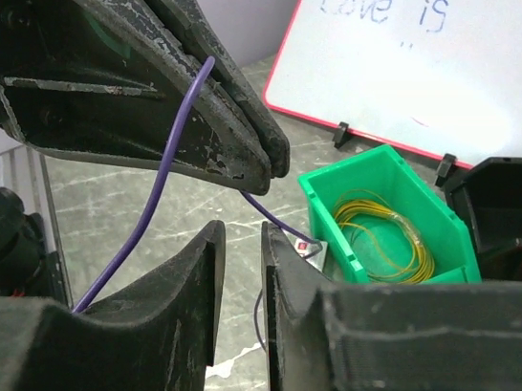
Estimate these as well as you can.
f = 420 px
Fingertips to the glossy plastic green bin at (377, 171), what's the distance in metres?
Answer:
0.383 m
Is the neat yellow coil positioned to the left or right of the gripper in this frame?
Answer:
right
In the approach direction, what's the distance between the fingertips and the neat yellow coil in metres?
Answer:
0.132 m
